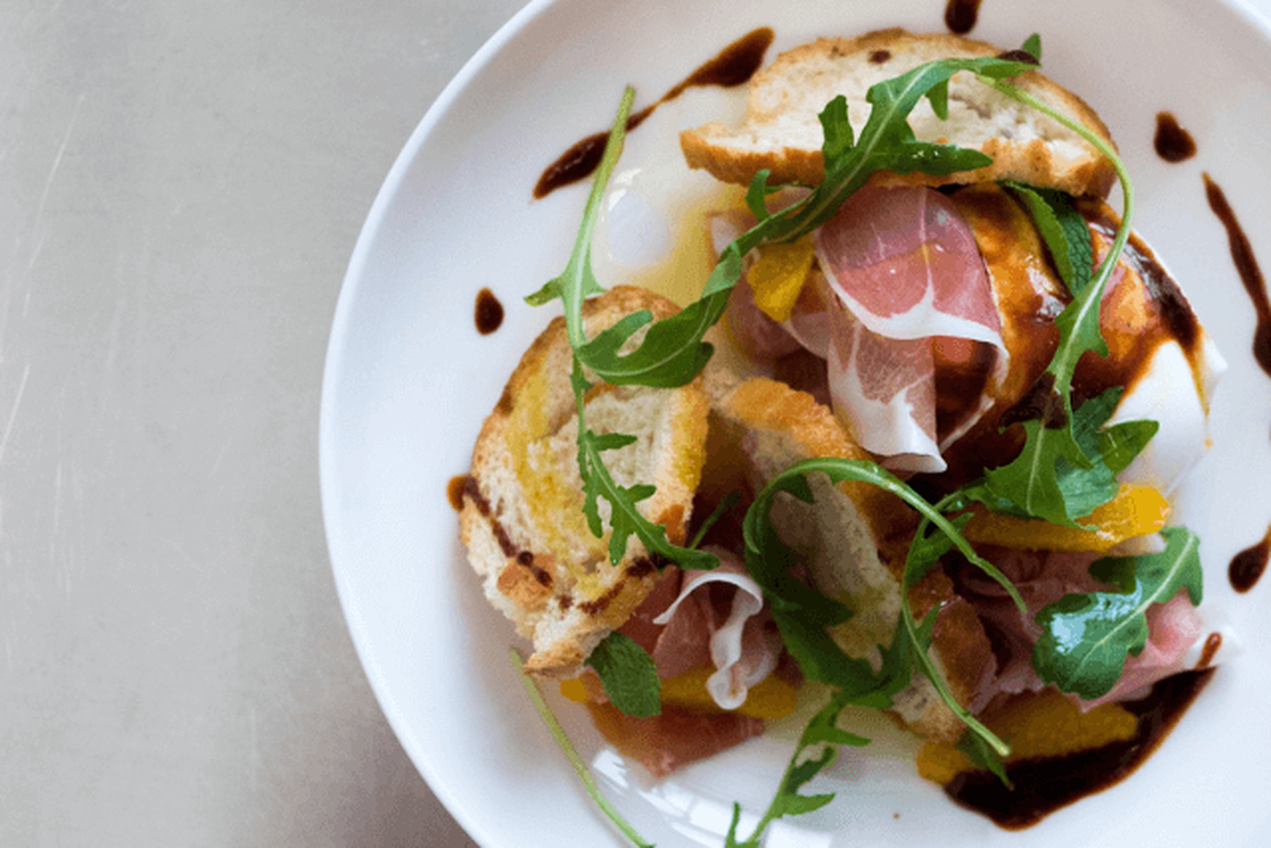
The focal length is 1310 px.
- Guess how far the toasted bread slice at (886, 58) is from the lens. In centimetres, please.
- 27.8 cm.
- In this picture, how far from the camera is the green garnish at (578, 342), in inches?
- 9.8 in.
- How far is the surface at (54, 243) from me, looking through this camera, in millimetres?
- 324 mm.
